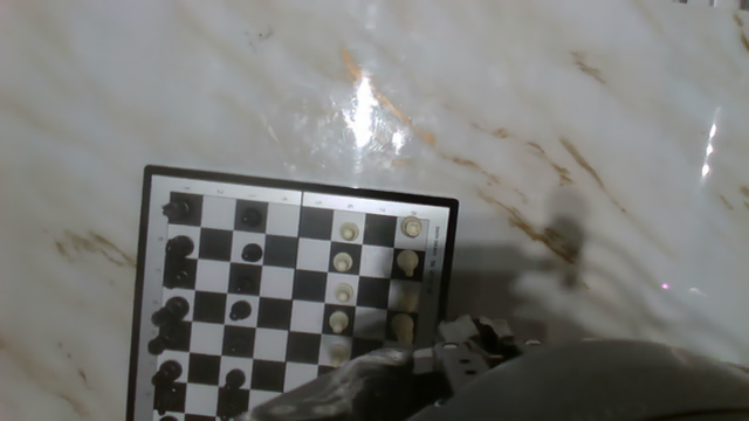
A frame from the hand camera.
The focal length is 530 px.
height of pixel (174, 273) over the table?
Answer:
1.5 cm
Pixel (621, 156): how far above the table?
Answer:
0.0 cm
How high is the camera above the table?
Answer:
38.5 cm
